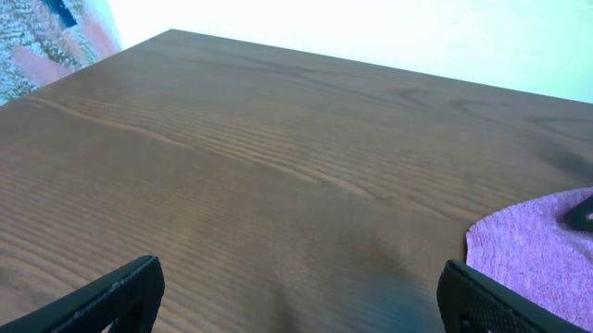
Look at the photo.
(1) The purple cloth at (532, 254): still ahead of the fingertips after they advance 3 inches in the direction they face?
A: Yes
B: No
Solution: A
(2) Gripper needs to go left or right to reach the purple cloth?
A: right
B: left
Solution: A
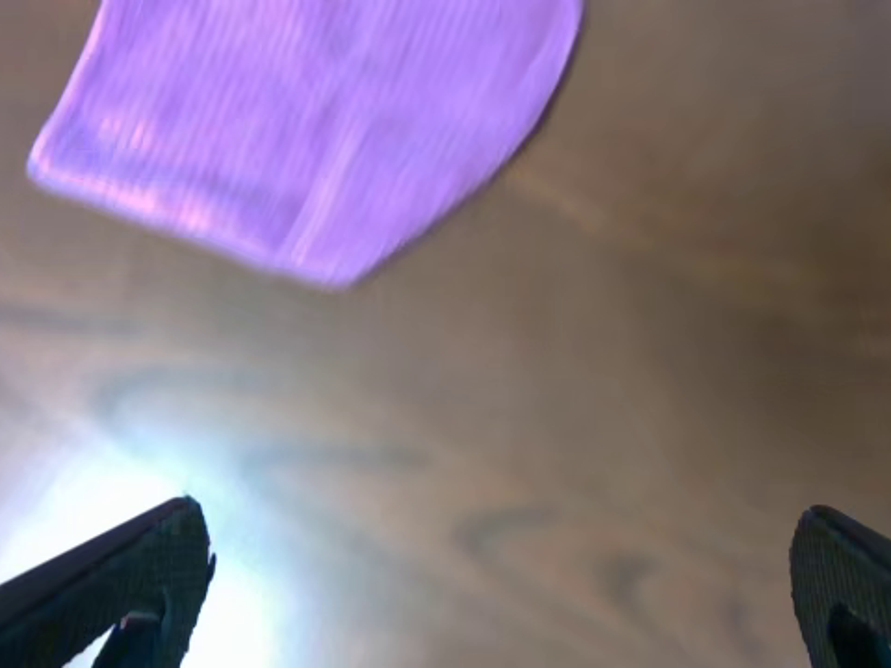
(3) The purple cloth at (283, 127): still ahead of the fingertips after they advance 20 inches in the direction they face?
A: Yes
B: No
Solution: B
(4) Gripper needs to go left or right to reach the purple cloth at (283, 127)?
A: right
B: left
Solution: B
